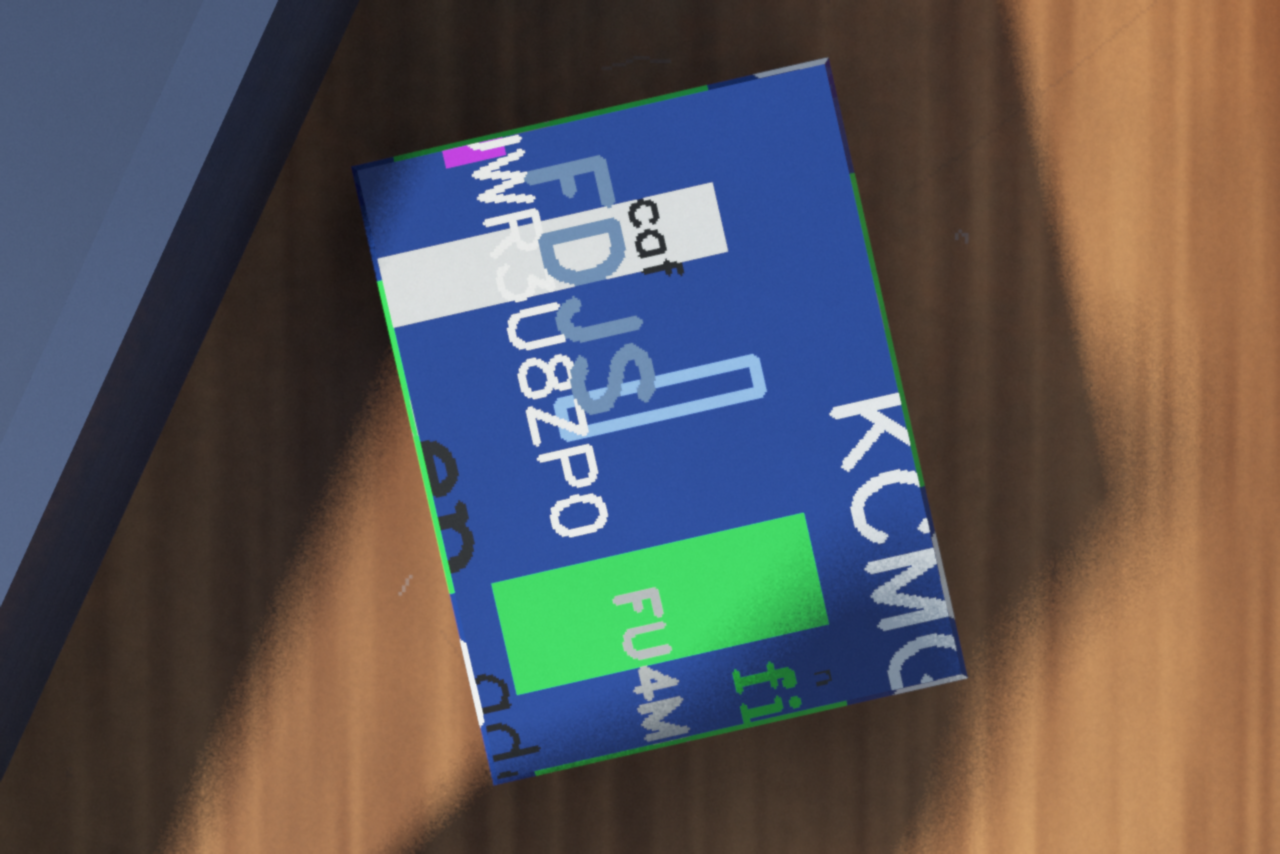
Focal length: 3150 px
the box seen at 660,421 range from camera: 17.3 inches.
the spot at 877,642 depth estimate: 17.3 inches.
the spot at 717,421 depth: 17.3 inches.
distance camera to the spot at 651,526: 17.3 inches.
the spot at 562,676 depth (from camera): 17.3 inches.
the spot at 684,102 observed depth: 17.2 inches.
spatial distance the spot at 877,642 to the box seen at 660,421: 1.7 inches.
the spot at 818,610 z-depth: 17.3 inches.
